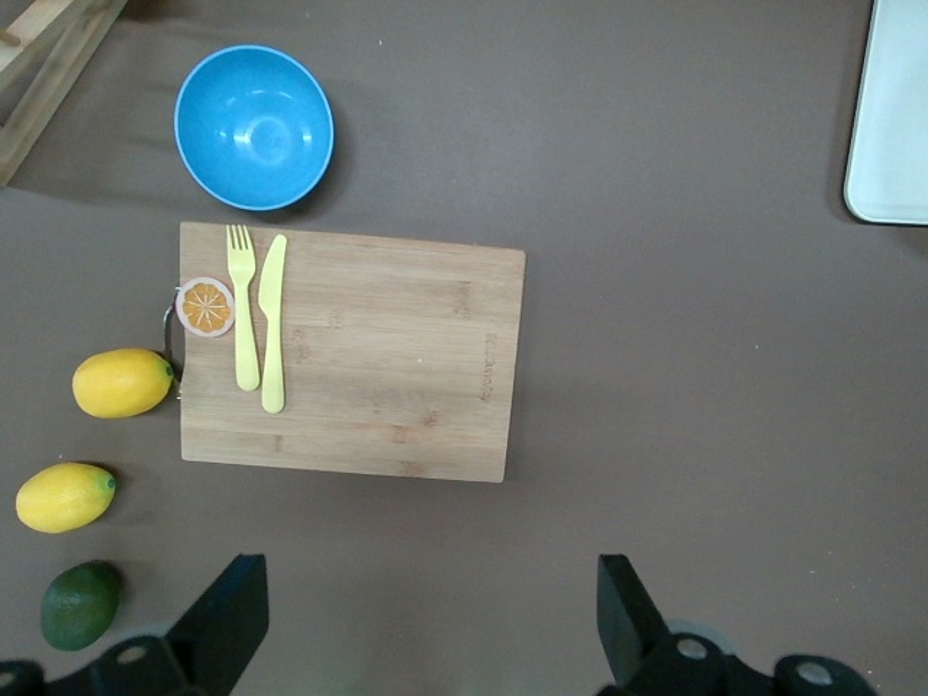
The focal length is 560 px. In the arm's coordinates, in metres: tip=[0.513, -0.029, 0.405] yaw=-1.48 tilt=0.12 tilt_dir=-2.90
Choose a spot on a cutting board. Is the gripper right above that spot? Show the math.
Cutting board: pixel (377, 357)
Where the gripper would land: (450, 335)
Gap right in the image ≈ -0.072 m
Gap up in the image ≈ -0.021 m
Image right, in the arm's axes = (cos(yaw), sin(yaw)) = (cos(-1.48), sin(-1.48)) = (0.091, -0.996)
Image up, in the arm's axes = (-sin(yaw), cos(yaw)) = (0.996, 0.091)
Move = gap right × image right + gap up × image up = -0.072 × (0.091, -0.996) + (-0.021) × (0.996, 0.091) = (-0.027, 0.070) m
Goal = tip + move = (0.513, -0.029) + (-0.027, 0.070) = (0.486, 0.041) m
Length of the move = √((-0.027)² + 0.070²) = 0.075 m
Lined up (within 0.02 m)? 0.075 ≥ 0.02, so no
